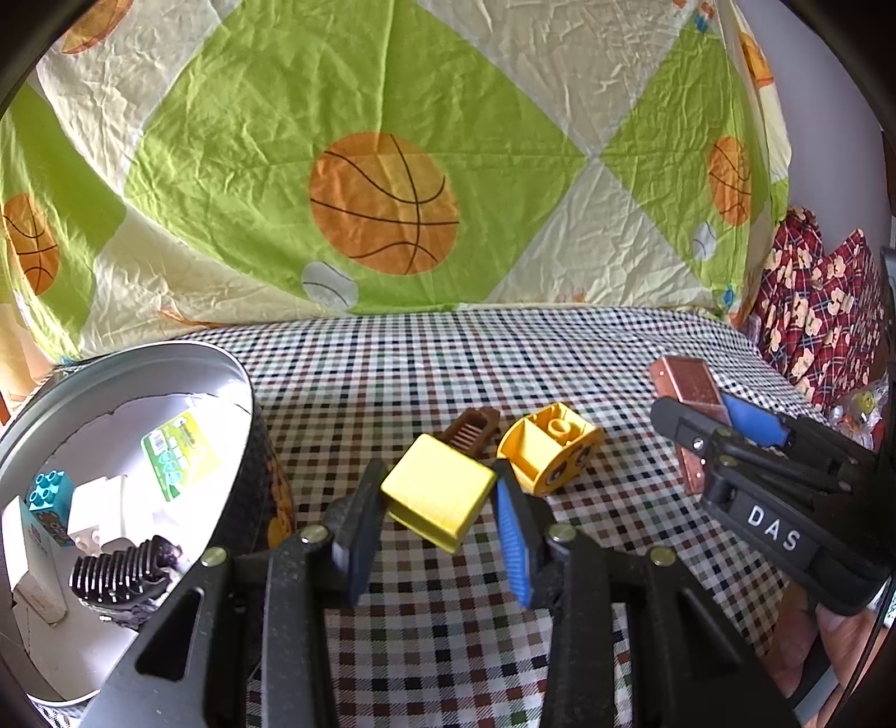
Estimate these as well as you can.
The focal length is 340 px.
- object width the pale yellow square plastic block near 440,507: 3.0 centimeters.
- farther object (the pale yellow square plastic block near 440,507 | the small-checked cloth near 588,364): The small-checked cloth.
